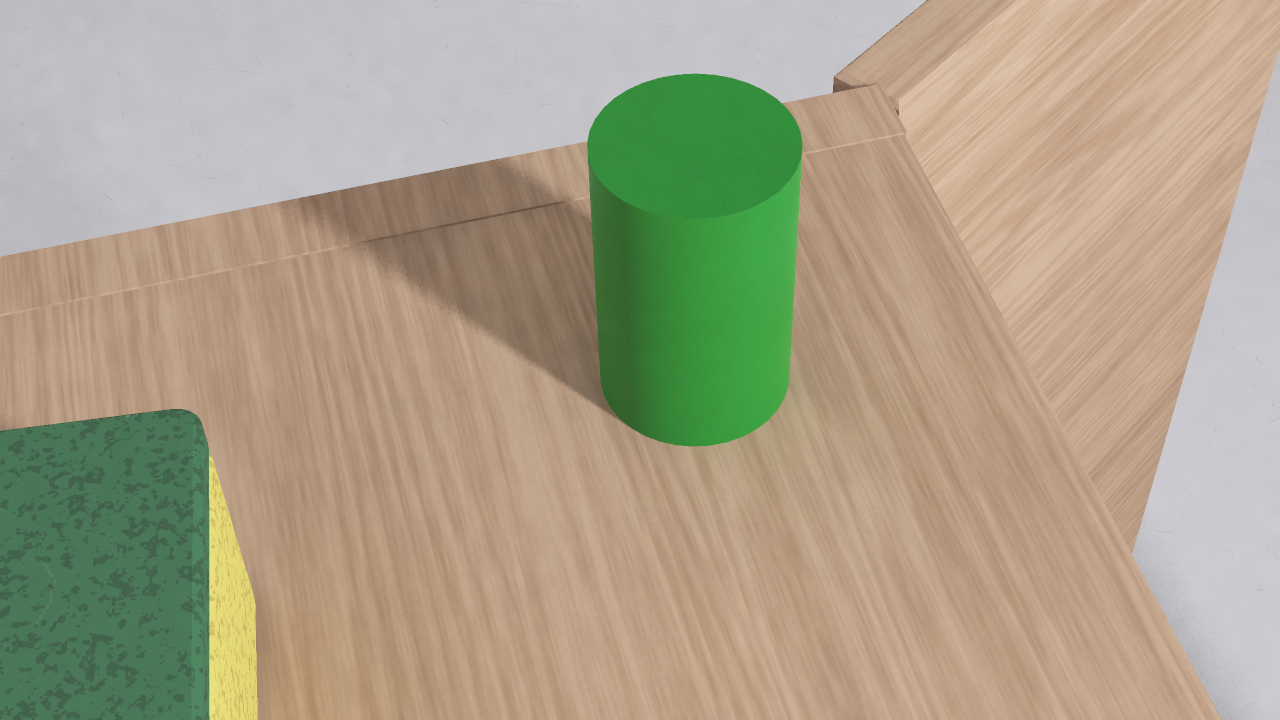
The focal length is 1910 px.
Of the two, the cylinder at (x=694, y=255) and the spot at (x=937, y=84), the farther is the spot at (x=937, y=84).
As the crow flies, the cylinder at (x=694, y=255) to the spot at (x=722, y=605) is 4.8 centimeters.
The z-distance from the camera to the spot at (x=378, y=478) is 27.5 centimeters.
